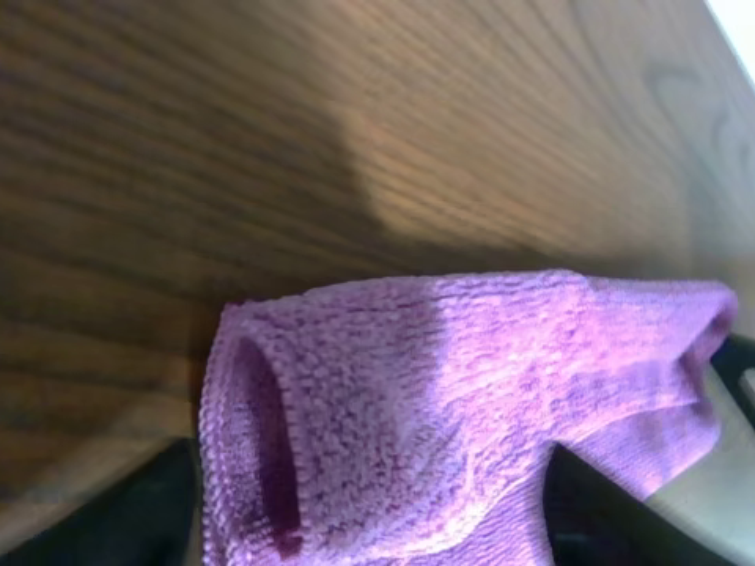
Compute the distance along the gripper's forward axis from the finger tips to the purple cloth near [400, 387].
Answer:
0.023 m
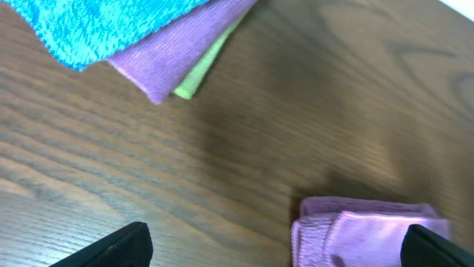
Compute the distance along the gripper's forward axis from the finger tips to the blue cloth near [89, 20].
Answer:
0.092 m
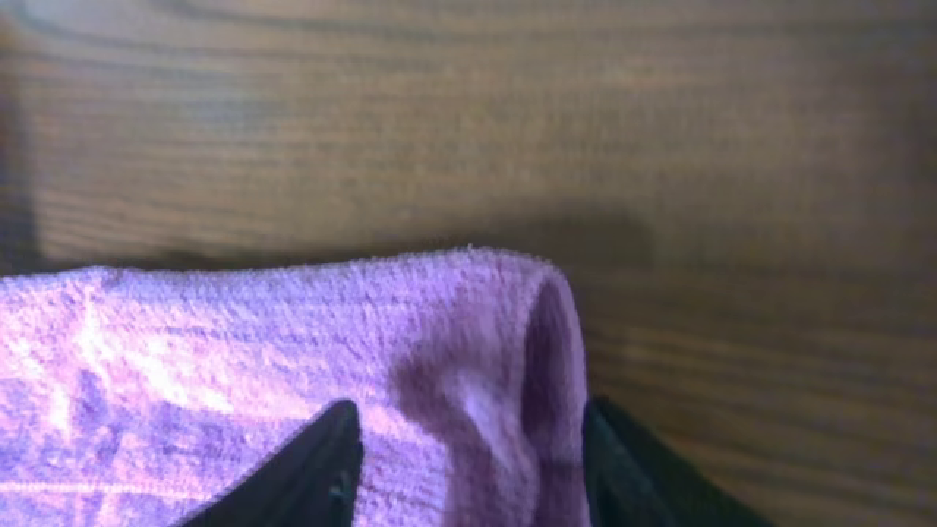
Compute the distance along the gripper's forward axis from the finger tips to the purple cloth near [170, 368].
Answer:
0.040 m
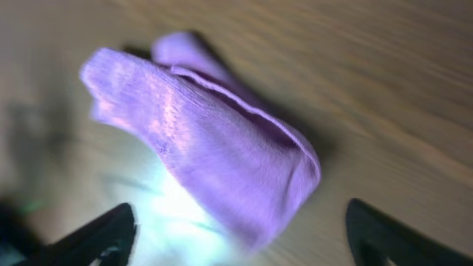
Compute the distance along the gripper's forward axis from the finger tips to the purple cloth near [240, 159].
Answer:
0.147 m
